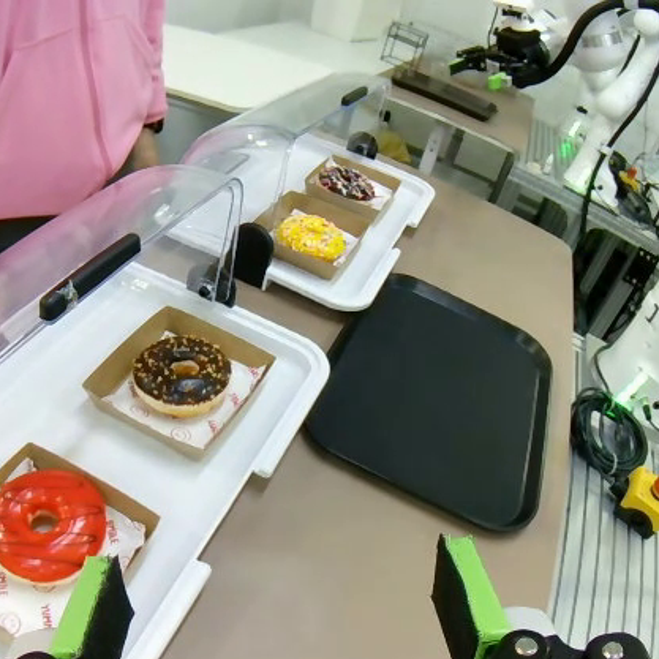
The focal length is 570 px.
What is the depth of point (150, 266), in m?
0.65
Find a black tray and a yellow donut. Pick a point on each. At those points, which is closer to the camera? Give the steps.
Black tray: at (435, 395), depth ≈ 62.4 cm
Yellow donut: at (308, 236), depth ≈ 73.4 cm
Compare the depths: 62.4 < 73.4
Answer: black tray
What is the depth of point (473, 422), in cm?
60.6
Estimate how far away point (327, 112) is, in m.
0.68
